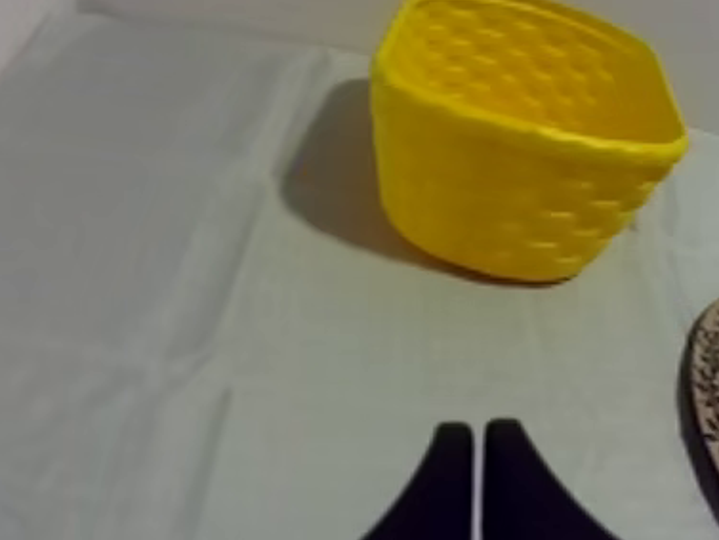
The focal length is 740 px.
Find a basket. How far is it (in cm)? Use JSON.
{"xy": [521, 126], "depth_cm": 37.0}
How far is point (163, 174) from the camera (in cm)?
46.1
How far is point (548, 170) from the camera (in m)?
0.387
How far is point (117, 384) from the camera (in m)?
0.330
